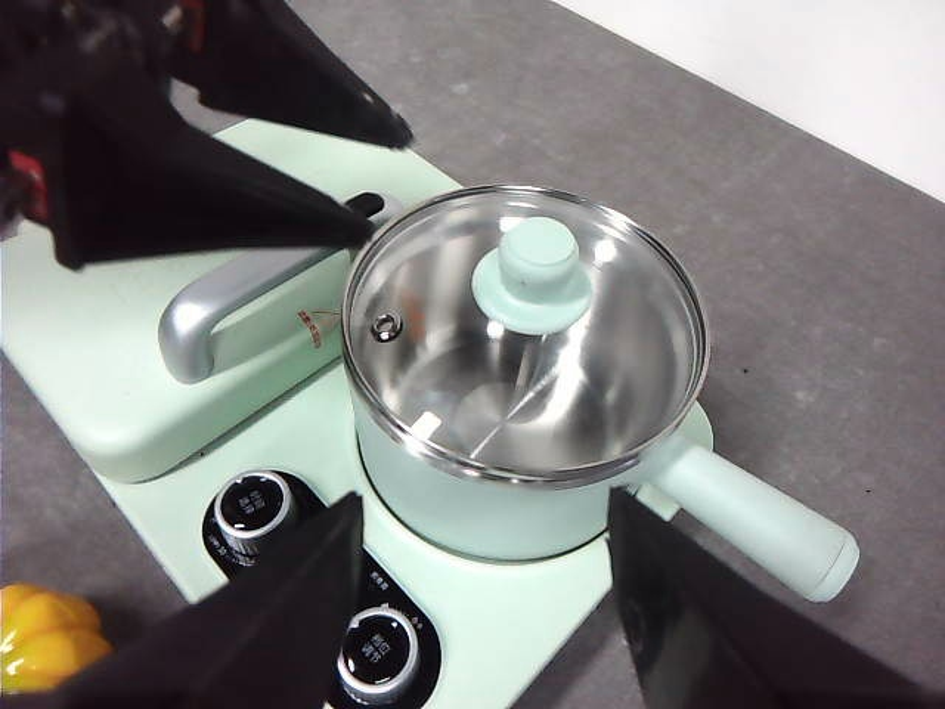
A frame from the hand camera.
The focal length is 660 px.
A person stands in front of the camera, facing it. Which of their hands, right or left, is farther from the glossy yellow ribbed toy pumpkin?
Left.
After rotating the frame by 180°, which direction from the glossy yellow ribbed toy pumpkin, right or left, would you look to find the lid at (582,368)?
Left.
If you slide a card upward over the picture from the bottom, which of the glossy yellow ribbed toy pumpkin or the lid disappears sooner?
The glossy yellow ribbed toy pumpkin.
